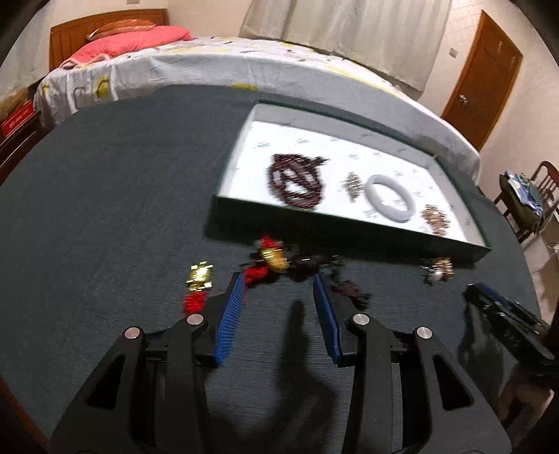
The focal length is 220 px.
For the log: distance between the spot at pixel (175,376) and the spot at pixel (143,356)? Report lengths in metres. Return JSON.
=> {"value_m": 0.019}
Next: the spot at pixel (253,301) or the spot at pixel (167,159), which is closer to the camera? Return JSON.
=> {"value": "spot at pixel (253,301)"}
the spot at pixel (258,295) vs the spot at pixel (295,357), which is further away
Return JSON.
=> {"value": "spot at pixel (258,295)"}
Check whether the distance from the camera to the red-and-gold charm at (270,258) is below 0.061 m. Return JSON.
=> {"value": false}
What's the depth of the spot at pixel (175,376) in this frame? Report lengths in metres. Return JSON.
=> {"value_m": 0.047}
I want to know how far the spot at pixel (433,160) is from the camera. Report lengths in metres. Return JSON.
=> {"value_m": 0.308}
